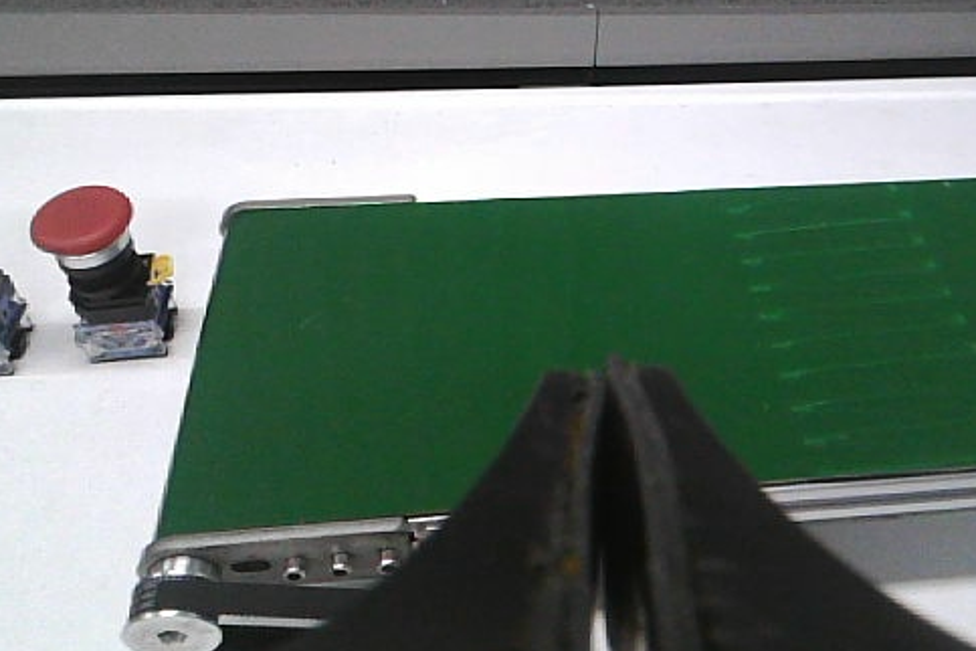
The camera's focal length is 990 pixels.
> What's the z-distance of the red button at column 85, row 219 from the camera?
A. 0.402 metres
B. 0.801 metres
A
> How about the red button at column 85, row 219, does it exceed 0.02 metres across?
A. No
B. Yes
B
